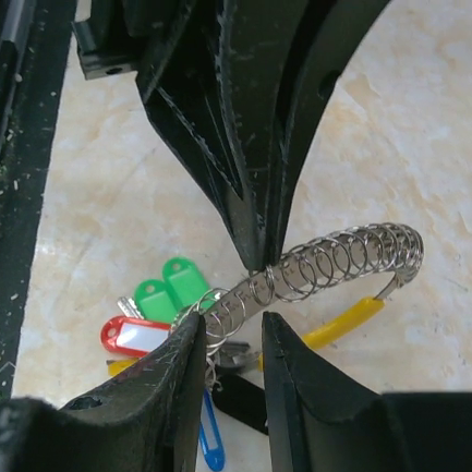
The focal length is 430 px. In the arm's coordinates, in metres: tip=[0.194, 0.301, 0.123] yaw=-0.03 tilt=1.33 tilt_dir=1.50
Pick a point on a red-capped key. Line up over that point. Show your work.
Red-capped key: at (132, 337)
Spot straight below the gripper: (221, 351)
Gap right in the image ≈ -0.043 m
Gap up in the image ≈ 0.024 m
Image right, in the arm's axes = (cos(yaw), sin(yaw)) = (cos(-0.03), sin(-0.03)) = (1.000, -0.030)
Image up, in the arm's axes = (-sin(yaw), cos(yaw)) = (0.030, 1.000)
Move = gap right * image right + gap up * image up = -0.043 * (1.000, -0.030) + 0.024 * (0.030, 1.000) = (-0.042, 0.025) m
Target = tip + move = (0.194, 0.301) + (-0.042, 0.025) = (0.152, 0.326) m
Distance to move = sqrt((-0.042)^2 + 0.025^2) = 0.049 m
Already lined up (within 0.02 m)? 0.049 >= 0.02, so no
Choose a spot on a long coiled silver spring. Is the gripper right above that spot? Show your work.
Long coiled silver spring: at (348, 255)
Spot straight below the gripper: (221, 351)
Gap right in the image ≈ 0.047 m
Gap up in the image ≈ 0.032 m
Image right, in the arm's axes = (cos(yaw), sin(yaw)) = (cos(-0.03), sin(-0.03)) = (1.000, -0.030)
Image up, in the arm's axes = (-sin(yaw), cos(yaw)) = (0.030, 1.000)
Move = gap right * image right + gap up * image up = 0.047 * (1.000, -0.030) + 0.032 * (0.030, 1.000) = (0.048, 0.031) m
Target = tip + move = (0.194, 0.301) + (0.048, 0.031) = (0.242, 0.332) m
Distance to move = sqrt(0.048^2 + 0.031^2) = 0.057 m
Lined up (within 0.02 m)? 0.057 >= 0.02, so no
